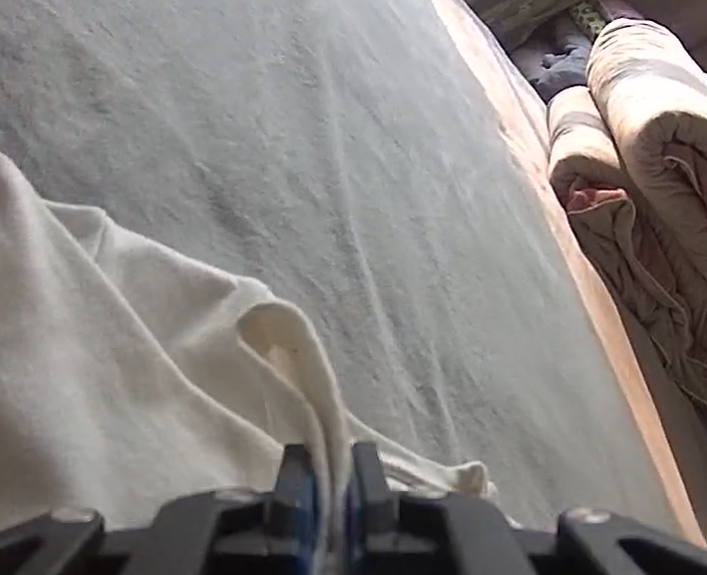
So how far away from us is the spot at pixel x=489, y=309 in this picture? 0.505 metres
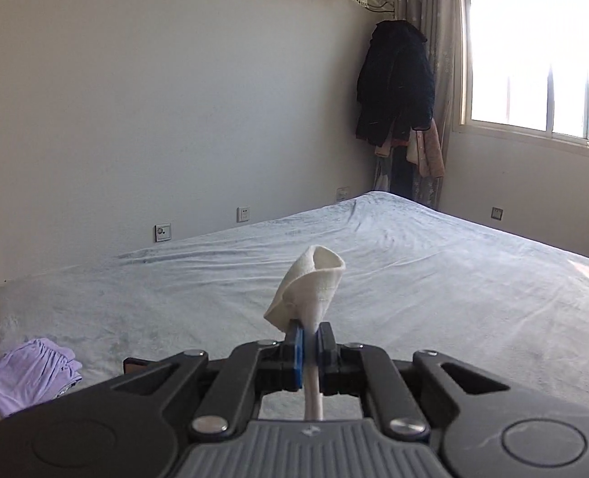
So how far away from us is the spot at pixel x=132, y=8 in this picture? 1.136 metres
